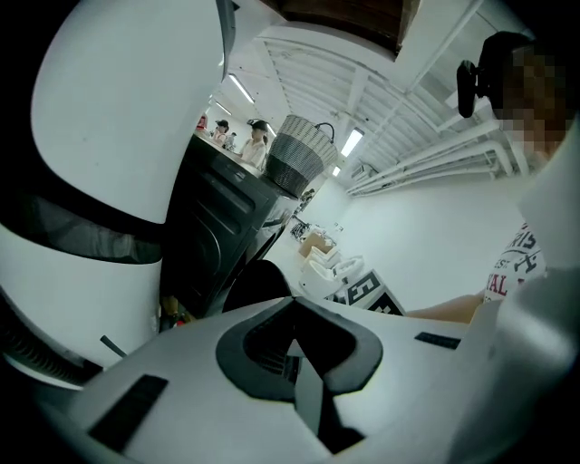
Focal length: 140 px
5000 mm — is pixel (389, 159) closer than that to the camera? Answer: Yes
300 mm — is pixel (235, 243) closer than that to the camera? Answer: No
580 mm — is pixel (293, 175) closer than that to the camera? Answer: No
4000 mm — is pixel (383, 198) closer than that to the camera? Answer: Yes
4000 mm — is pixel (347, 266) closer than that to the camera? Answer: Yes
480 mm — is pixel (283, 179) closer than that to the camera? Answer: No
